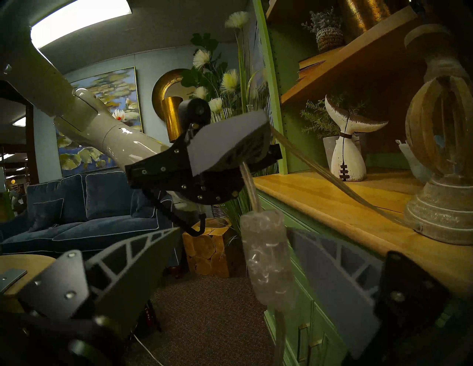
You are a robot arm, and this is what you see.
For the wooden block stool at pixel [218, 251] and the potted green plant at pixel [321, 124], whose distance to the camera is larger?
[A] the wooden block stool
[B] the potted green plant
A
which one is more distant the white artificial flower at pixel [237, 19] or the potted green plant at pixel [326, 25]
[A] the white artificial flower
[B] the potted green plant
A
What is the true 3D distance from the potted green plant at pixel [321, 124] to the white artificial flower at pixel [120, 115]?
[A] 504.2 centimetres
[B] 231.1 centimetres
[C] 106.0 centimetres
B
